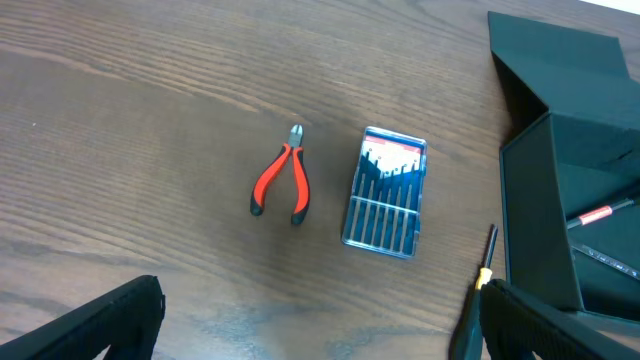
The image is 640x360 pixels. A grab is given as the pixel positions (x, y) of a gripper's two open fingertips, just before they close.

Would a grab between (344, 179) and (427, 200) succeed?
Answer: Yes

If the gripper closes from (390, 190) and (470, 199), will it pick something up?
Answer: No

